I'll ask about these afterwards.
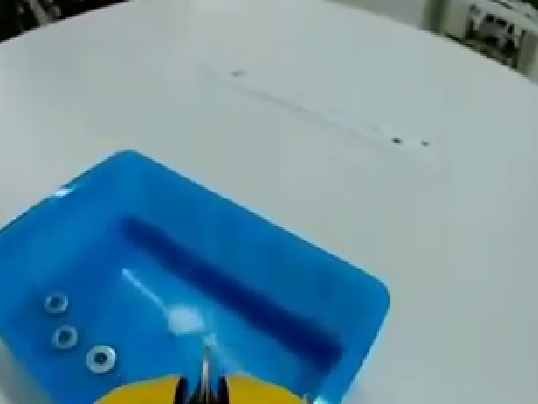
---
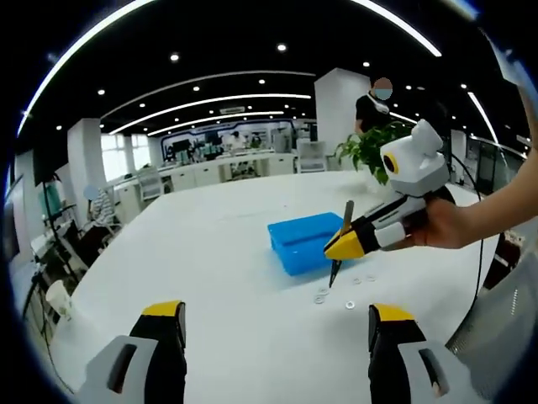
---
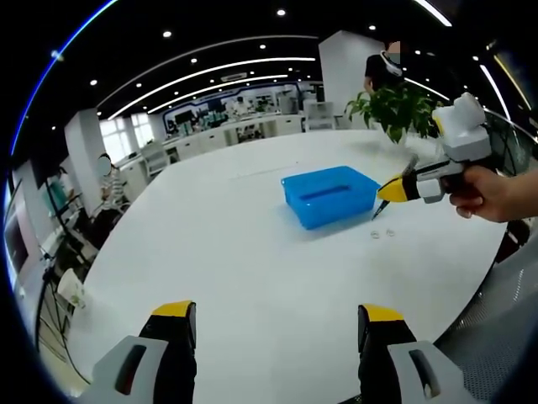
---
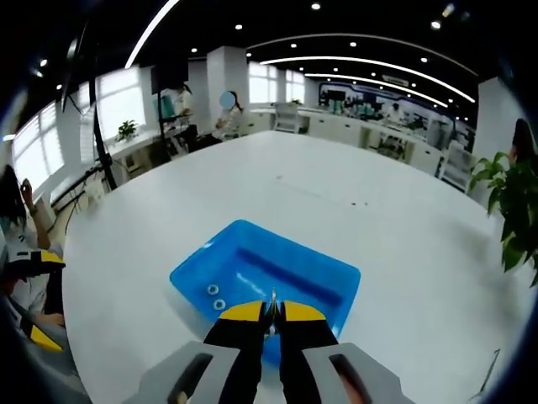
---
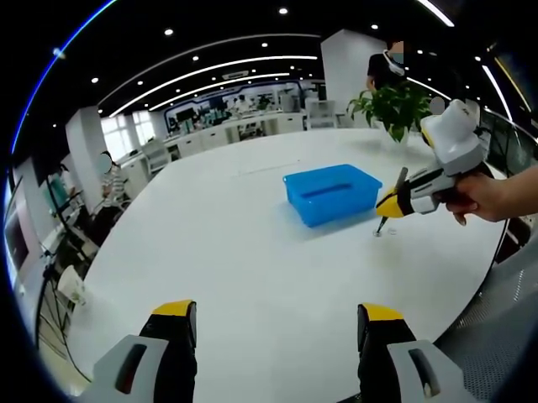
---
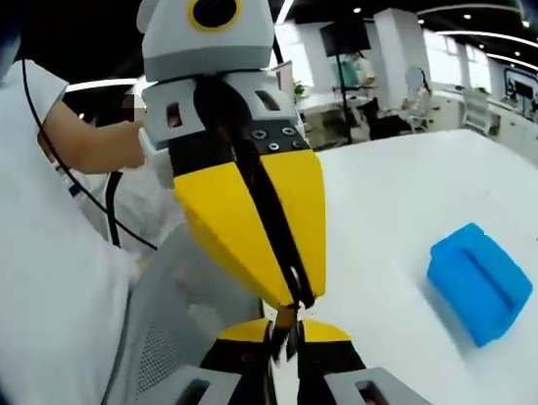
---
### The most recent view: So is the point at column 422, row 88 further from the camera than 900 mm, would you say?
Yes

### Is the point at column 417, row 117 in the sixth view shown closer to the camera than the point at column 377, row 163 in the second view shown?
No

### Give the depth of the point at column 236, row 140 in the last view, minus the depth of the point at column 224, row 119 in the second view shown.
-4642 mm

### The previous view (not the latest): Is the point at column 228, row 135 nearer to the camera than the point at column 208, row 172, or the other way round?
The point at column 208, row 172

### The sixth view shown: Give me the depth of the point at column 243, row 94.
Approximately 105 mm

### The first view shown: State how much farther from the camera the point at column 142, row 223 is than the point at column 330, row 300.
Approximately 52 mm

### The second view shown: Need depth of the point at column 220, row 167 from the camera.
Approximately 2645 mm

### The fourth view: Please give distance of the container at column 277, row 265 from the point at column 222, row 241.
Approximately 77 mm

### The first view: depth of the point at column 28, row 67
Approximately 419 mm

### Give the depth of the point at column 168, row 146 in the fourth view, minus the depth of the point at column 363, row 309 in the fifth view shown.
1752 mm

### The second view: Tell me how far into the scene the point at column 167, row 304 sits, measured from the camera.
Approximately 78 mm

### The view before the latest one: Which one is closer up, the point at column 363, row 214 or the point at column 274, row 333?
The point at column 274, row 333

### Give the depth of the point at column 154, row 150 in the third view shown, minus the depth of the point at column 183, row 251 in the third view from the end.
1853 mm

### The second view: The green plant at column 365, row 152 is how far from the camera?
Approximately 636 mm

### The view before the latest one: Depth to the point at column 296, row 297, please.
Approximately 201 mm

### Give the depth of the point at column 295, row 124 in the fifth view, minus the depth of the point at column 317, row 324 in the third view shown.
2235 mm

